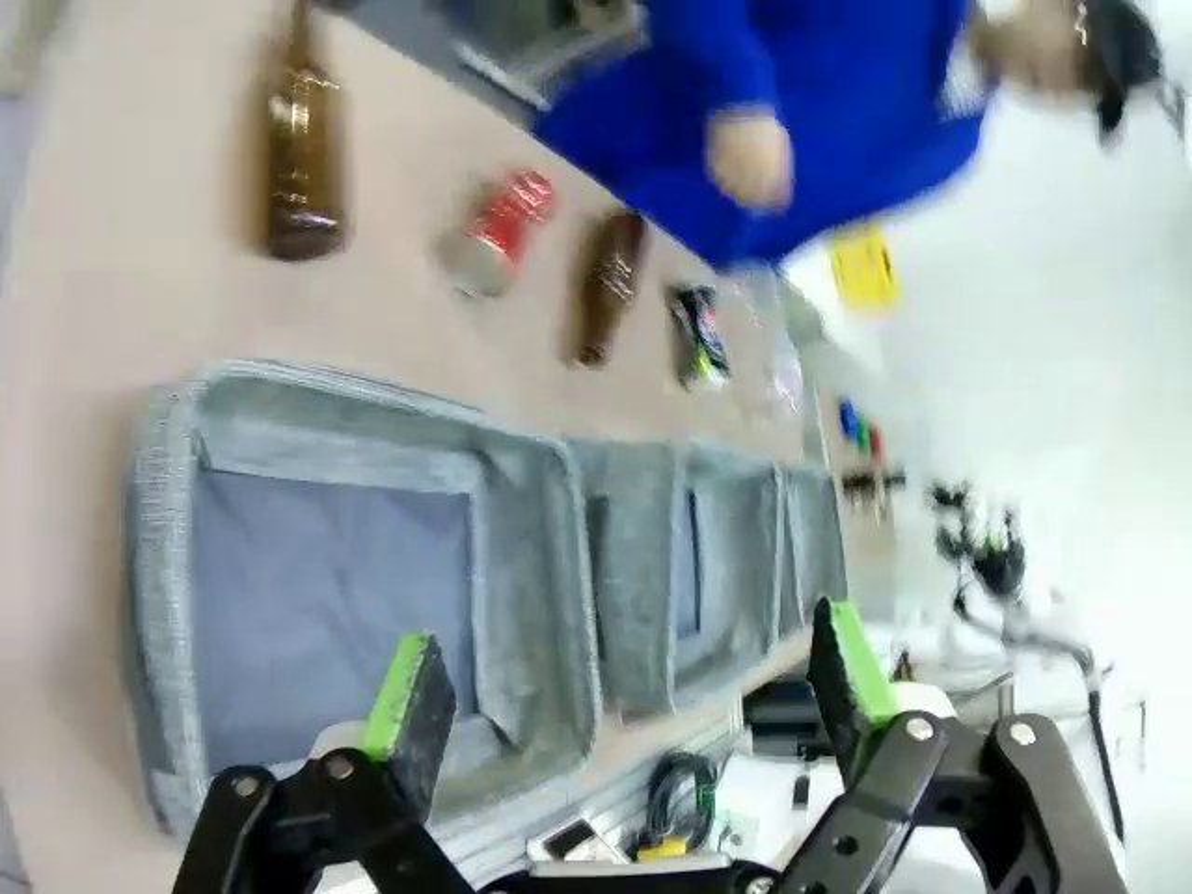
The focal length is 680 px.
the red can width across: 4.4 centimetres
